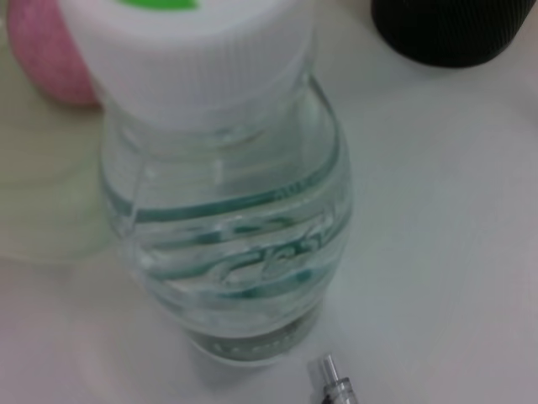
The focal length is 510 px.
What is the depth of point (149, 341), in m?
0.217
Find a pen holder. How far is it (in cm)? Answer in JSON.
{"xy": [440, 33], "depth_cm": 25.0}
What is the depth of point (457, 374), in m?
0.208
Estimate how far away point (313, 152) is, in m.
0.250
